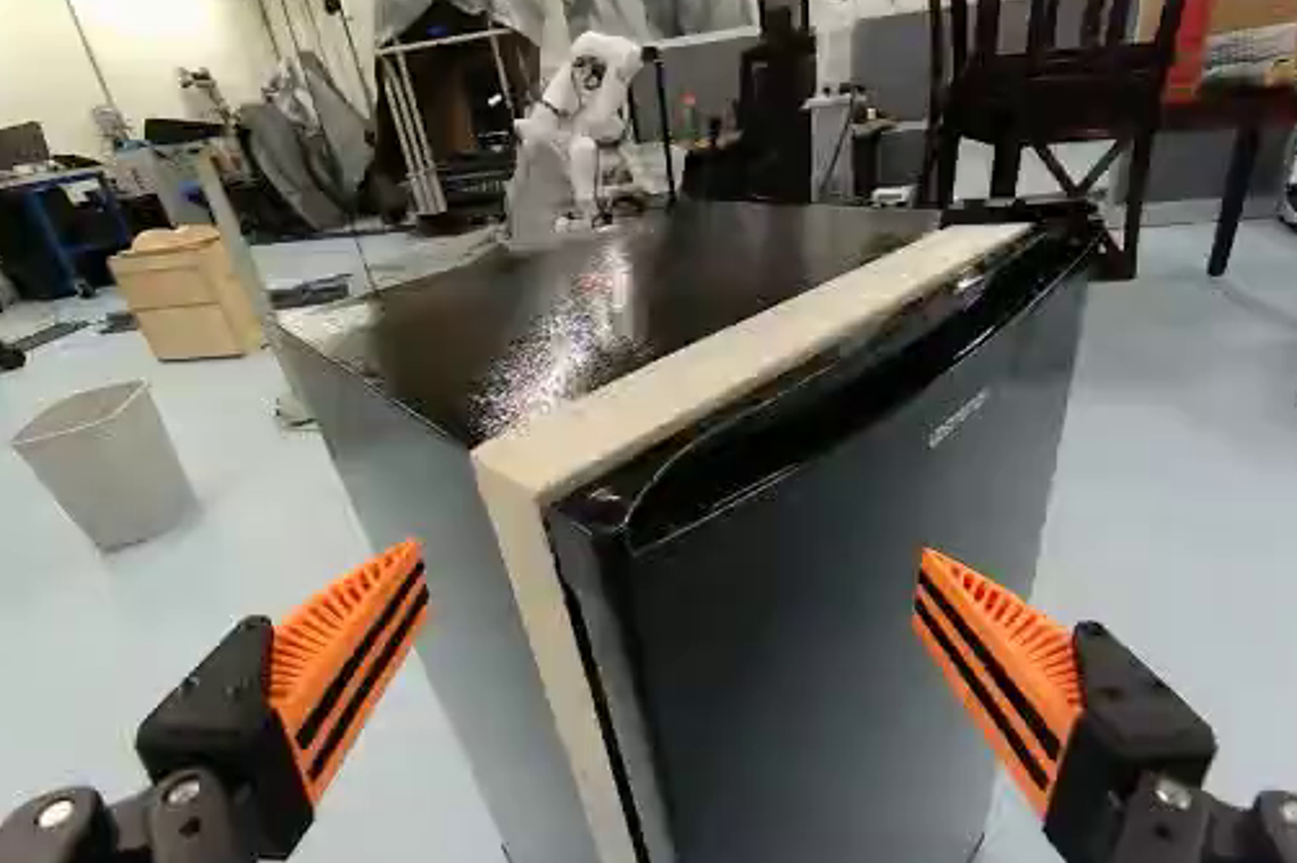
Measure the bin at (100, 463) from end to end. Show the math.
Real size ≈ 41.0 cm
Opposite edges: (72, 395), (133, 540)
Apparent size = sqrt((133 - 72)^2 + (540 - 395)^2) = 157 px
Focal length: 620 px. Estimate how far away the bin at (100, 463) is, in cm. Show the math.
Depth = focal length * real size / apparent size = 620 * 41.0 / 157 = 161.9 cm
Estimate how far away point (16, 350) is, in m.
3.589
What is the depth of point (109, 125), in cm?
589.7
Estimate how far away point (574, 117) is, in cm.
237.3
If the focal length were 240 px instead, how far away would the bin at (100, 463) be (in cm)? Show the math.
Depth = focal length * real size / apparent size = 240 * 41.0 / 157 = 62.7 cm
